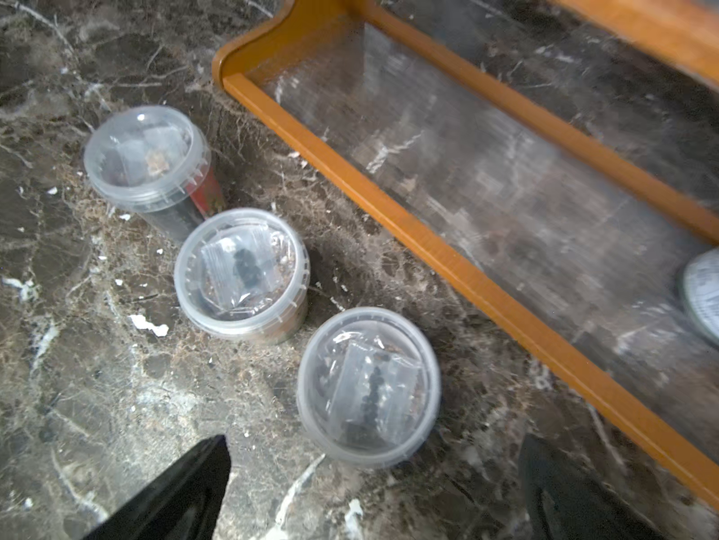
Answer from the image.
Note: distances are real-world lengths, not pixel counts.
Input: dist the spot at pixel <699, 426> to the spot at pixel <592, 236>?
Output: 13.9 centimeters.
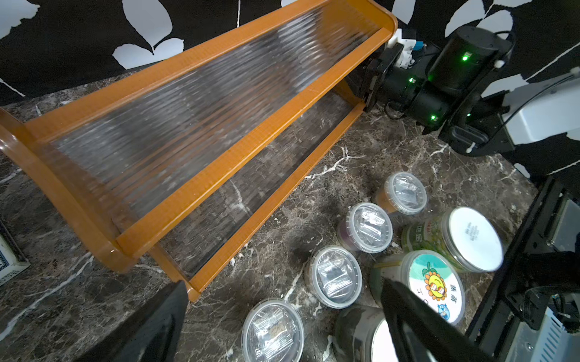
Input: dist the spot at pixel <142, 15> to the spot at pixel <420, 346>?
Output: 55.3 centimeters.
